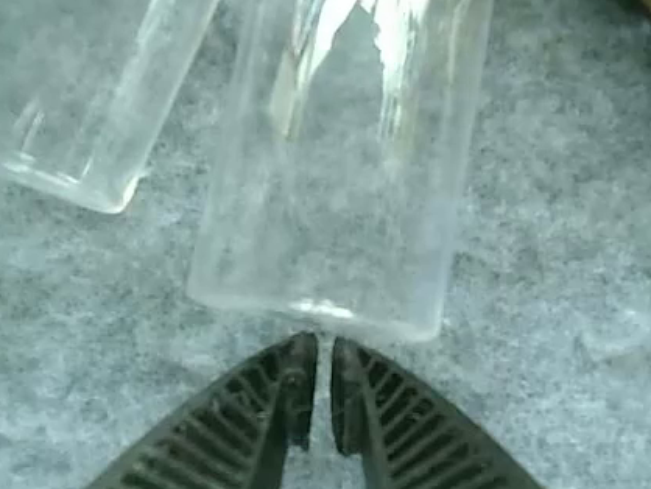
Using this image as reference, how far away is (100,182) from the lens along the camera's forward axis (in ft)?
0.483

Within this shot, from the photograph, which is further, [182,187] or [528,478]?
[182,187]

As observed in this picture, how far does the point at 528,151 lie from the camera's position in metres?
0.136

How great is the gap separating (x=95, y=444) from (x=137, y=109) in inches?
2.65

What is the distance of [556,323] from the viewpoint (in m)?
0.131

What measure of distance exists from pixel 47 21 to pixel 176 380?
81 mm

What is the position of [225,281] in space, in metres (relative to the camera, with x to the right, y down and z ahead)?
(-0.020, 0.007, 0.141)

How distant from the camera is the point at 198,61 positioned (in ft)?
0.484

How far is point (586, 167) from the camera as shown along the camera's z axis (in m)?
0.134

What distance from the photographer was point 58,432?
0.142m

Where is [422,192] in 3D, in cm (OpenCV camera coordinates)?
(1.9, -1.0, 13.8)

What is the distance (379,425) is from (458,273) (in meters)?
0.041

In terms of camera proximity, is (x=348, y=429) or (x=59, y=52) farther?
(x=59, y=52)

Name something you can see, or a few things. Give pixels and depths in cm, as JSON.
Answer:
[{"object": "end bottle", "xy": [343, 84], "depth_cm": 14.3}]

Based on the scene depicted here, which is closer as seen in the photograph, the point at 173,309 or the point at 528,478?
the point at 528,478

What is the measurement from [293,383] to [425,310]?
0.035 metres

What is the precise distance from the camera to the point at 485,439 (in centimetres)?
10.0

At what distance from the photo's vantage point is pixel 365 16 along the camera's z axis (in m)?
0.143
